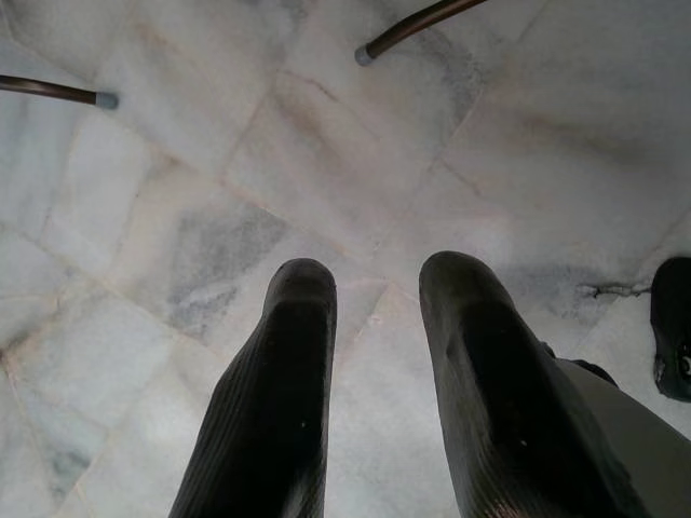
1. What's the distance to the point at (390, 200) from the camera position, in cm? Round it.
The point at (390, 200) sits about 66cm away.
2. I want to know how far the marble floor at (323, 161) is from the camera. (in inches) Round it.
Approximately 26in.
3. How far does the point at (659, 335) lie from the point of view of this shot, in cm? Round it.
60cm, roughly.
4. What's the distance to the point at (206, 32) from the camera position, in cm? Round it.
Approximately 69cm.
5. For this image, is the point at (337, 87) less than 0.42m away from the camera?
no
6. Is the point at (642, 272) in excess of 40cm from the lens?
yes
